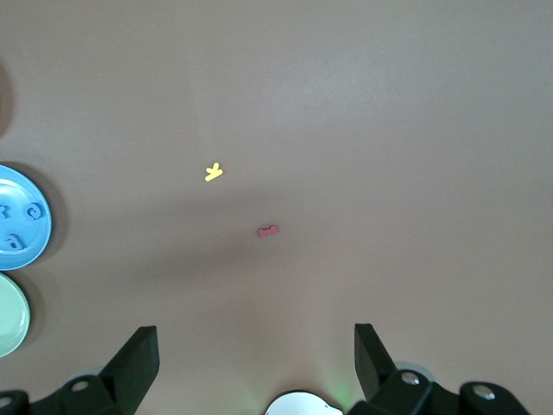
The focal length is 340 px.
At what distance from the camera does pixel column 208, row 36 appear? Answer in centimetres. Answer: 55.3
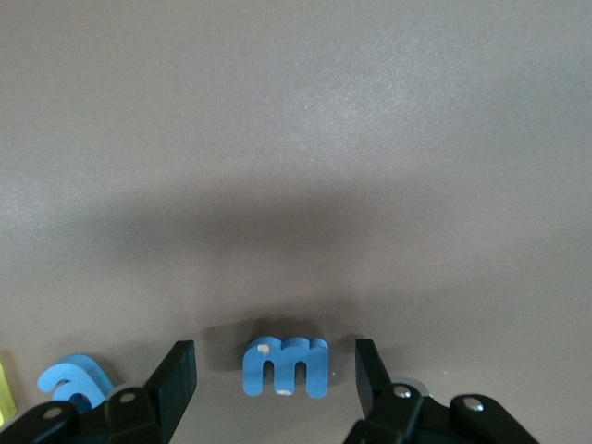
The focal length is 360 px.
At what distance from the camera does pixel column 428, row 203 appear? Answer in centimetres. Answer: 14.4
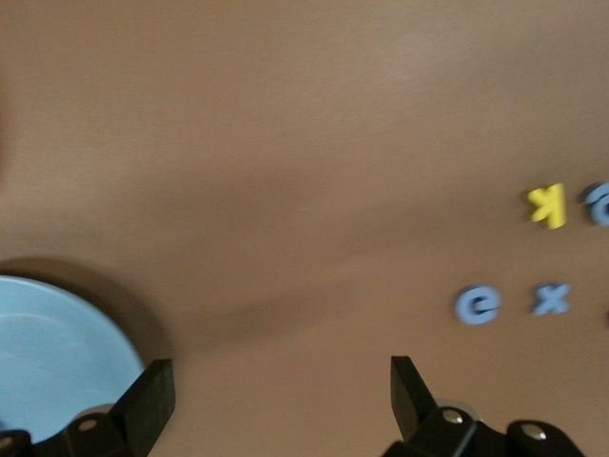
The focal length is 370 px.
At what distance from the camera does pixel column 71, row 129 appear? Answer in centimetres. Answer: 24.7
